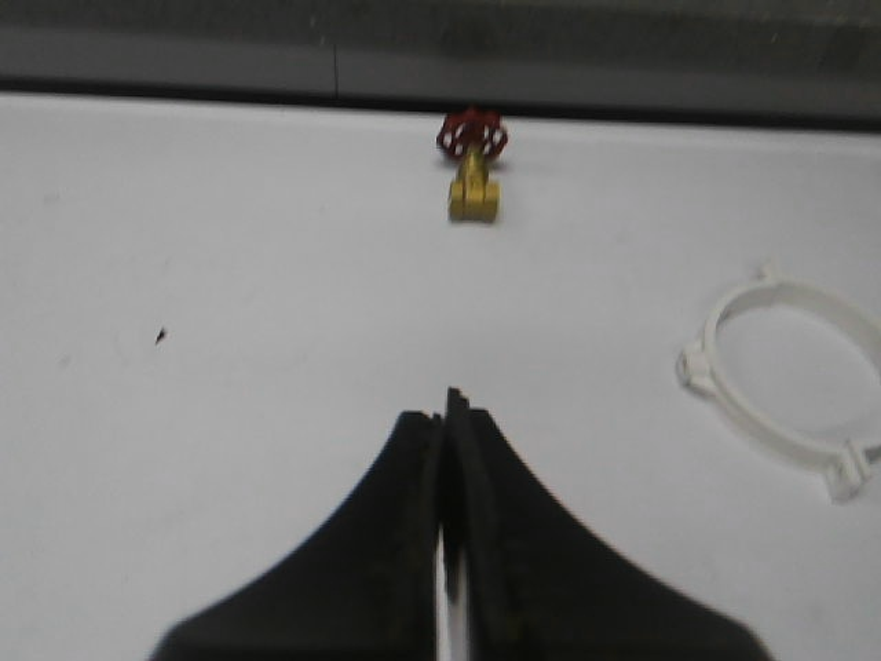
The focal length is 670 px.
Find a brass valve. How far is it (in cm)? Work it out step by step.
Pixel: (472, 137)
Edges: (468, 218), (474, 108)
Span in pixels = √((474 − 468)² + (218 − 108)²) = 110 px
Actual span ≈ 7.7 cm
Distance = focal length × actual span / span in pixels = 670 × 7.7 / 110 = 46.9 cm
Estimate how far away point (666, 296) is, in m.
0.446
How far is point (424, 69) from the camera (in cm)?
53.9
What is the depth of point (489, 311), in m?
0.427
